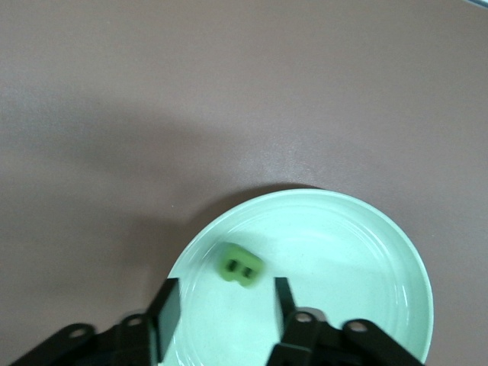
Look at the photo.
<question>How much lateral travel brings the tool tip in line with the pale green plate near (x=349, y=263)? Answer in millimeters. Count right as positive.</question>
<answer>89</answer>
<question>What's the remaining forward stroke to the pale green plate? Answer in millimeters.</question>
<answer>56</answer>
